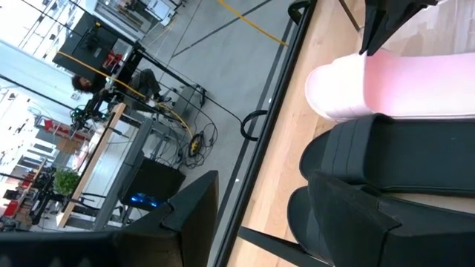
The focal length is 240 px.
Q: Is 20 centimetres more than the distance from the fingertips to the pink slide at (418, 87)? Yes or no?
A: No.
